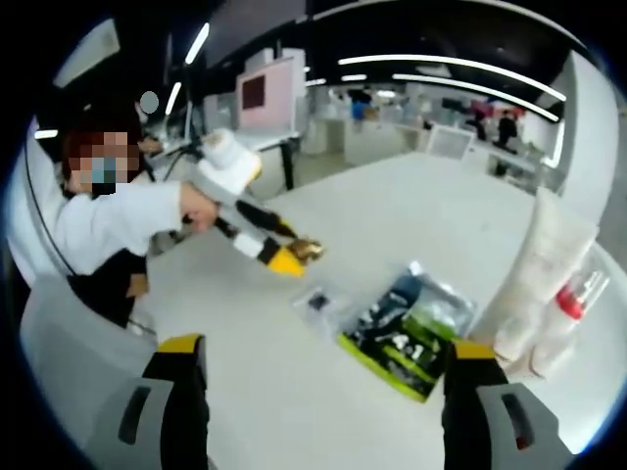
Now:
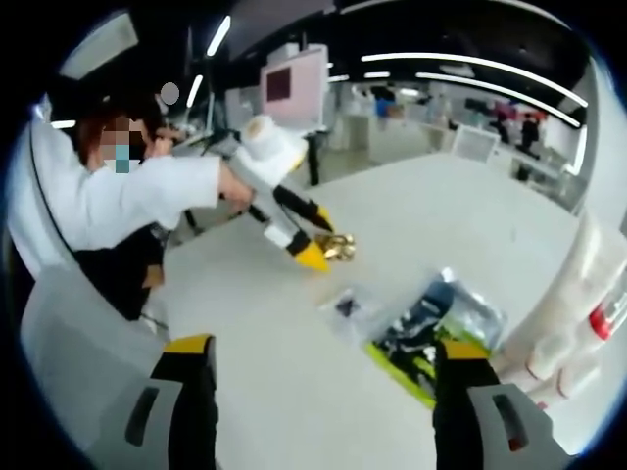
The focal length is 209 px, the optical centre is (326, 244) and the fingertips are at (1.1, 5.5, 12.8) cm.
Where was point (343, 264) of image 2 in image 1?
[314, 264]
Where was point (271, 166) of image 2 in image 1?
[234, 178]
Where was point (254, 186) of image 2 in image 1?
[218, 199]
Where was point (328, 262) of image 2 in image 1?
[301, 263]
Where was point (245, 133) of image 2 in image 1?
[207, 147]
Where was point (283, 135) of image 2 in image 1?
[243, 148]
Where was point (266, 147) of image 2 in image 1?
[228, 159]
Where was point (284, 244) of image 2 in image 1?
[254, 253]
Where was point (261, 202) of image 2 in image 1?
[226, 213]
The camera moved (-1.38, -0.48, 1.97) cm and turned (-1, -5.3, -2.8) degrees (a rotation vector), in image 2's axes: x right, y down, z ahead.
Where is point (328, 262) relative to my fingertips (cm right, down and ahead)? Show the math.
In image 1: (301, 263)
Lens distortion: small
With the camera's turn undone = (301, 263) rotated by (1, 5.3, 2.8) degrees = (320, 258)
Shift in x = 320 − 328 = -8 px, too small to triangulate
Estimated depth ≈ 29.0 cm
Right of the camera = (x − centre x) × depth ÷ focal length = (328 − 326) × 29.0 ÷ 209 = 0.3 cm
Down from the camera = (y − centre y) × depth ÷ focal length = (262 − 244) × 29.0 ÷ 209 = 2.5 cm
Offset = (right, down, depth) − fingertips = (0.3, 2.5, 29.0) − (1.1, 5.5, 12.8) = (-0.8, -3.0, 16.2) cm
Would closing now pinch that exact spot? no
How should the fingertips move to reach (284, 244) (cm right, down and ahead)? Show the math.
In image 1: (254, 253)
Lens distortion: small
With the camera's turn undone = (254, 253) rotated by (1, 5.3, 2.8) degrees = (275, 246)
Shift in x = 275 − 284 = -9 px, too small to triangulate
Estimated depth ≈ 24.8 cm
Right of the camera = (x − centre x) × depth ÷ focal length = (284 − 326) × 24.8 ÷ 209 = -5.0 cm
Down from the camera = (y − centre y) × depth ÷ focal length = (244 − 244) × 24.8 ÷ 209 = 0.0 cm
Offset = (right, down, depth) − fingertips = (-5.0, 0.0, 24.8) − (1.1, 5.5, 12.8) = (-6.1, -5.5, 12.0) cm
Would closing now pinch that exact spot? no
